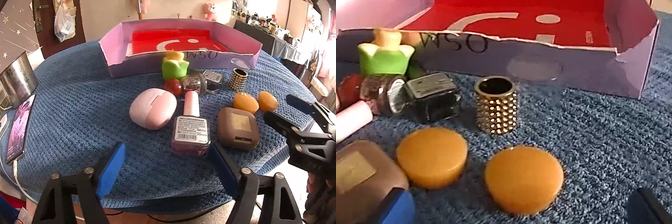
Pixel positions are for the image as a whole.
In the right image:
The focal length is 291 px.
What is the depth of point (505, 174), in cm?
13.6
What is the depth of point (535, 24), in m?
0.364
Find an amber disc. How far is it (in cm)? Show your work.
Position in the image: (523, 179)
Endpoints: (487, 192), (561, 168)
Apparent size = sqrt((561 - 487)^2 + (192 - 168)^2) = 78 px
Physical size: about 3.8 cm
Depth = focal length * physical size / apparent size = 291 * 3.8 / 78 = 14.2 cm
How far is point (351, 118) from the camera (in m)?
0.173
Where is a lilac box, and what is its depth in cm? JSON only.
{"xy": [641, 62], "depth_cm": 20.6}
